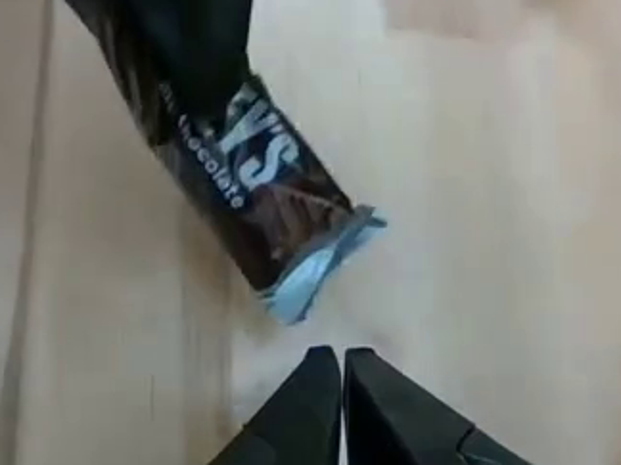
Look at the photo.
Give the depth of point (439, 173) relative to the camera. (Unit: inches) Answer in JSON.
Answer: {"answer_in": 6.5}
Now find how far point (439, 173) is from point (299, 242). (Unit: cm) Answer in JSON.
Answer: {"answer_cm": 6.2}
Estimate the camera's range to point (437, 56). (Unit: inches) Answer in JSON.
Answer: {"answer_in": 7.0}
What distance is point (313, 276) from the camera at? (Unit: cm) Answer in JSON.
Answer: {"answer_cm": 11.7}
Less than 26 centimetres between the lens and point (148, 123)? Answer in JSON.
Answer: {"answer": true}
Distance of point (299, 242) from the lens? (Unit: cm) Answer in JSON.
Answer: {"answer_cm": 11.7}
